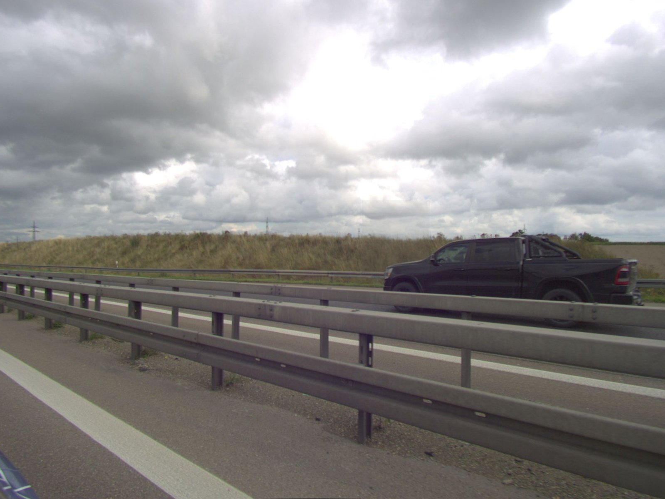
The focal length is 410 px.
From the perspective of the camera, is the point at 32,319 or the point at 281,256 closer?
the point at 32,319

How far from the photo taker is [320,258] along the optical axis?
4045cm

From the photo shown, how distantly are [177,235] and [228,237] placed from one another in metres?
11.1

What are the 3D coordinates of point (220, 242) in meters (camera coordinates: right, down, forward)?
(-14.49, -0.91, 52.69)

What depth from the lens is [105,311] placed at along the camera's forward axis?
11.4m

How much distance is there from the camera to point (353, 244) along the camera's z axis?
134 ft

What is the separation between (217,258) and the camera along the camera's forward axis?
48010mm

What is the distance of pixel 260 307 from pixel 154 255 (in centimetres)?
4900

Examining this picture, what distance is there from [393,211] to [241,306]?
1362cm

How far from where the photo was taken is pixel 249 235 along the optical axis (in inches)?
1939

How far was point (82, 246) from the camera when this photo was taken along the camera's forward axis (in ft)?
248

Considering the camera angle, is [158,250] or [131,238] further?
[131,238]

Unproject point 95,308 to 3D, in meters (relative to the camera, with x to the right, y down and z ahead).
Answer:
(-7.19, 1.75, 12.30)

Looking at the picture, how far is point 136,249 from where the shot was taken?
202 ft

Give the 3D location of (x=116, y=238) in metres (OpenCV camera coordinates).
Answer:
(-36.90, -1.81, 69.36)

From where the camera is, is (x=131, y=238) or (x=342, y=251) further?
(x=131, y=238)

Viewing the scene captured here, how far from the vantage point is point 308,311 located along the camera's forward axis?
1165 centimetres

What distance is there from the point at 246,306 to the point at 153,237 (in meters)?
56.5

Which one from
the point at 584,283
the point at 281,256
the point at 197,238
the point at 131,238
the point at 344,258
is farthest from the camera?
the point at 131,238

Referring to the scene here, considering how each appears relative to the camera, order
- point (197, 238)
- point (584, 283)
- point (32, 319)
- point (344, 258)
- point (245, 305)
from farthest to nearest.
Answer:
point (197, 238)
point (344, 258)
point (245, 305)
point (32, 319)
point (584, 283)

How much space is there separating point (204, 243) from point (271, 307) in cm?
4334

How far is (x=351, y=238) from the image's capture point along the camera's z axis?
42353mm

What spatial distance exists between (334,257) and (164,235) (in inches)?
1411
